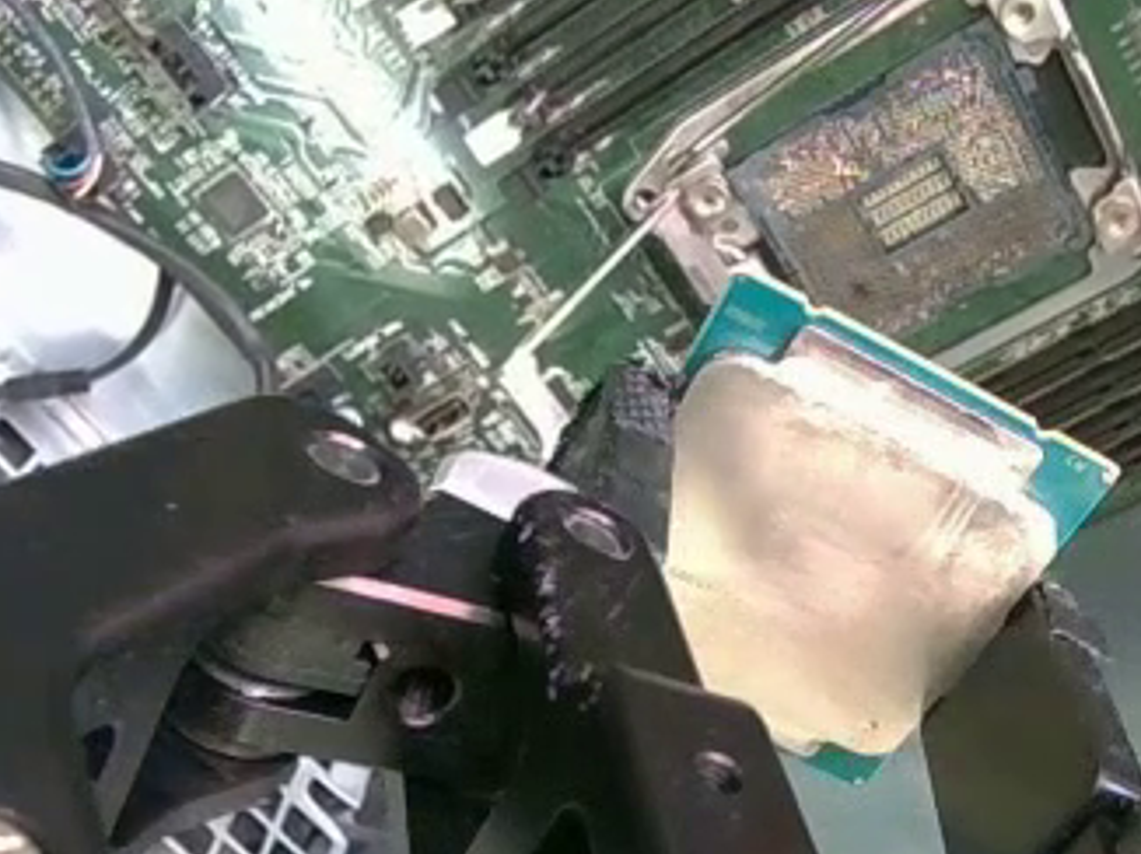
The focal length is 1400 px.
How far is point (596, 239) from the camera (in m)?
0.292
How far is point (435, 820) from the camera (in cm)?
11.3
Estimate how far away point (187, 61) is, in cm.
27.0
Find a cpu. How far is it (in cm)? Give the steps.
Position in the image: (848, 551)
Opposite edges: (673, 453), (992, 628)
Size in pixels = √((992 − 673)² + (628 − 453)²) = 364 px
True size ≈ 3.8 cm
Distance = focal length × true size / size in pixels = 1400 × 3.8 / 364 = 14.6 cm
